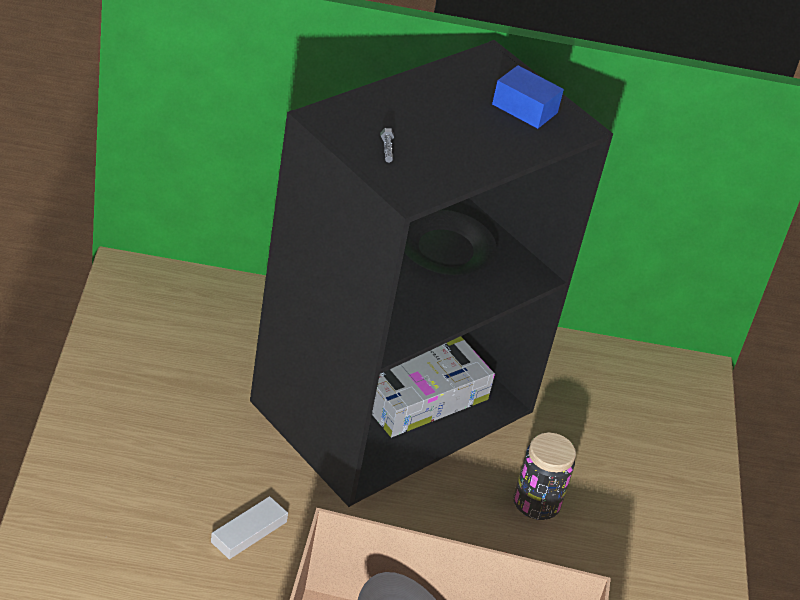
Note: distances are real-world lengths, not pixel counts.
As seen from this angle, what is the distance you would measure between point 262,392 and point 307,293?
0.871ft

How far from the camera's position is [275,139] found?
2.680 m

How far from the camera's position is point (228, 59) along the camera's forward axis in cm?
258.9

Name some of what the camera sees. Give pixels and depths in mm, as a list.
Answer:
- block (527,96): 2322 mm

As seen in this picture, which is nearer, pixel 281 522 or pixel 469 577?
pixel 469 577

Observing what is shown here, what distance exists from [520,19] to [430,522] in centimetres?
150.9

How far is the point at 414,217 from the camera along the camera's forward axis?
2.166 metres

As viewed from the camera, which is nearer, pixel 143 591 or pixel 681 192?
pixel 143 591

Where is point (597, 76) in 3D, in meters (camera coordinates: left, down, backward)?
(-0.292, -0.330, -2.547)

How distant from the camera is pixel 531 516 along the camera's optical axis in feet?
8.363

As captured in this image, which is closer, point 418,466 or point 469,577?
point 469,577

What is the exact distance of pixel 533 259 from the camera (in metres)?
2.560

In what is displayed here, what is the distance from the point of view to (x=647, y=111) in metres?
2.579

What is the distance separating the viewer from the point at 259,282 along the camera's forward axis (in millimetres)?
2853

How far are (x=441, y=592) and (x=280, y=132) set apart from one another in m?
0.771

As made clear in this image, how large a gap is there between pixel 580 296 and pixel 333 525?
72.6 cm

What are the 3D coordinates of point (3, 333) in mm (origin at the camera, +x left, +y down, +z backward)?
(894, 76, -3885)

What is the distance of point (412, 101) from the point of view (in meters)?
2.343
